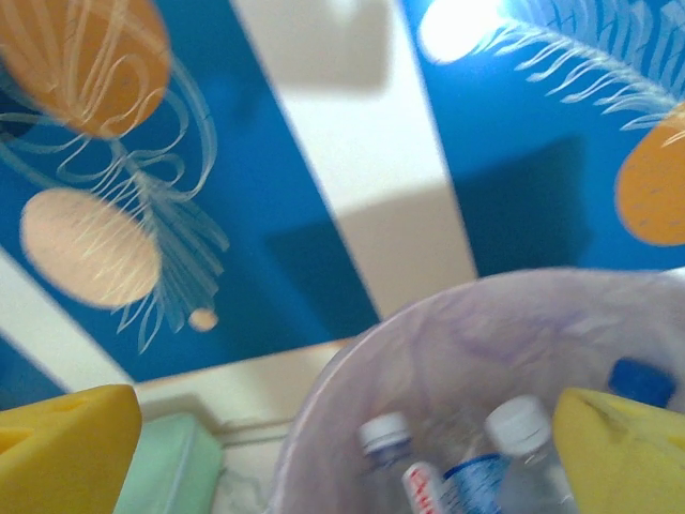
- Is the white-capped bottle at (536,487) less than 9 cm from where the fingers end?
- No
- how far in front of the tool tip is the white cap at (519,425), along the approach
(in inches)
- Still 4 in.
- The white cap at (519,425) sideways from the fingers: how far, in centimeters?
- It comes to 9 cm right.
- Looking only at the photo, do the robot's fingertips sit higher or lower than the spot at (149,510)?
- In the photo, the robot's fingertips appear higher than the spot at (149,510).
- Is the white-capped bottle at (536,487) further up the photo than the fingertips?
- No.
